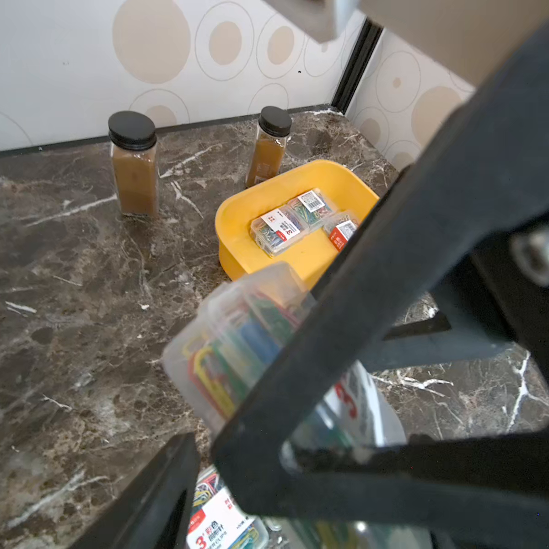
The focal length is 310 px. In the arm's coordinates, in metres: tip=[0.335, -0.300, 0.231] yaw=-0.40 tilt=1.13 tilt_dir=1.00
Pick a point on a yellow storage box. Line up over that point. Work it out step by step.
Yellow storage box: pixel (239, 214)
Where the gripper would land: (216, 490)
Offset right in the picture ~ -0.018 m, after correcting for the viewing angle (in raw pixels, the point is right of the landing spot)
Offset up in the picture ~ 0.265 m
Picture right, in the arm's axes = (cos(yaw), sin(yaw)) = (cos(-0.40), sin(-0.40)) = (0.921, -0.389)
Picture up, in the arm's axes = (-sin(yaw), cos(yaw)) = (0.389, 0.921)
Move = offset right * picture right + offset up * picture up = -0.018 * (0.921, -0.389) + 0.265 * (0.389, 0.921) = (0.087, 0.251) m
Target = tip + move = (0.335, -0.300) + (0.087, 0.251) = (0.422, -0.049) m
Distance to move = sqrt(0.087**2 + 0.251**2) = 0.266 m
Lined up before moving (within 0.02 m)? 0.266 >= 0.02, so no
